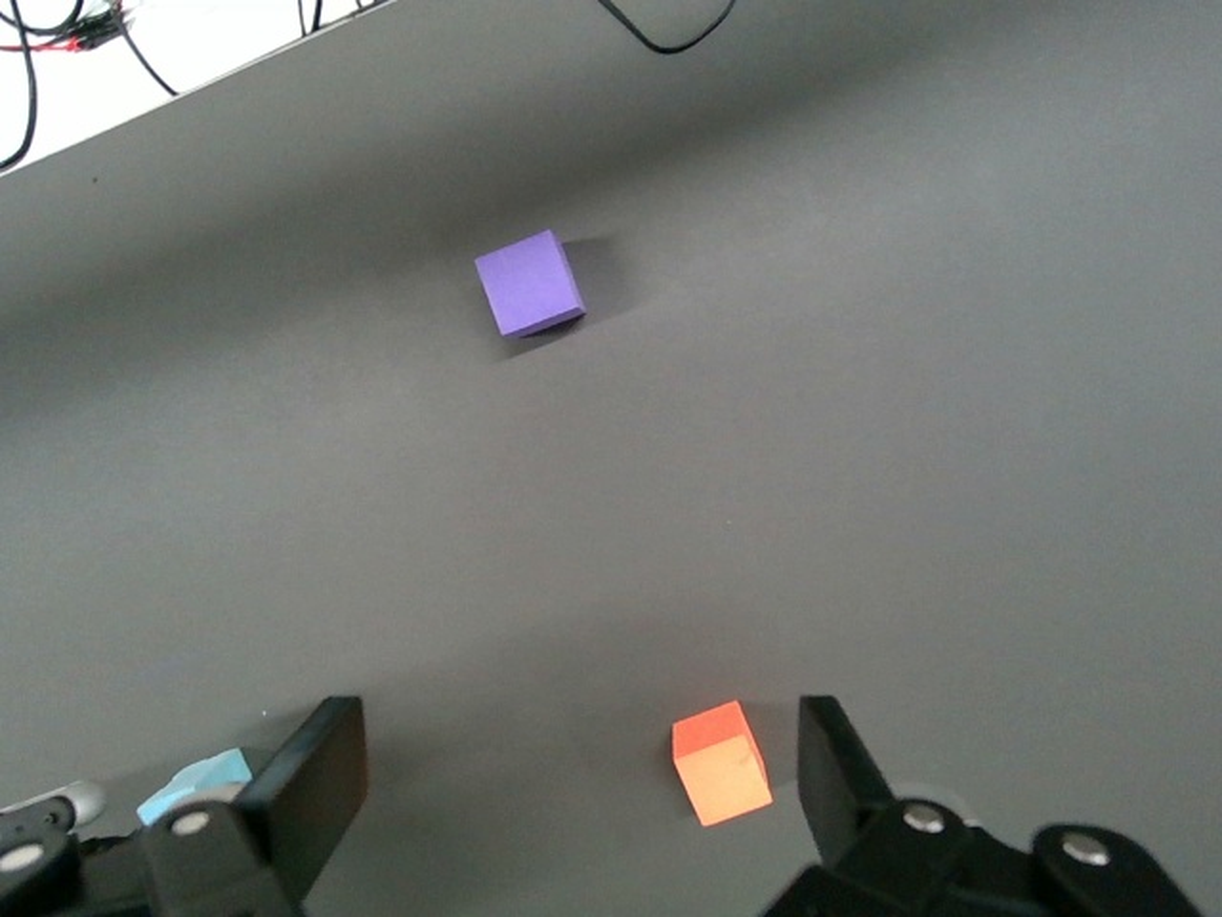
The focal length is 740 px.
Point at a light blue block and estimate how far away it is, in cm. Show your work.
Position in the image: (226, 768)
Edge pixels: (137, 808), (244, 762)
Size in pixels = sqrt((244 - 137)^2 + (808 - 762)^2) = 116 px
Actual size: about 10.4 cm
Depth = focal length * actual size / size in pixels = 740 * 10.4 / 116 = 66.3 cm
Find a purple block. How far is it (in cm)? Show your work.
Position in the image: (527, 277)
Edge pixels: (513, 243), (545, 327)
Size in pixels = sqrt((545 - 513)^2 + (327 - 243)^2) = 90 px
Actual size: about 6.6 cm
Depth = focal length * actual size / size in pixels = 740 * 6.6 / 90 = 54.3 cm
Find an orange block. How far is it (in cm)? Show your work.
Position in the image: (715, 749)
Edge pixels: (680, 779), (757, 750)
Size in pixels = sqrt((757 - 680)^2 + (779 - 750)^2) = 82 px
Actual size: about 6.6 cm
Depth = focal length * actual size / size in pixels = 740 * 6.6 / 82 = 59.6 cm
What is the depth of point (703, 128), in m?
0.581
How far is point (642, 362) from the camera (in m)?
0.607
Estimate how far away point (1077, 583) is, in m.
0.605
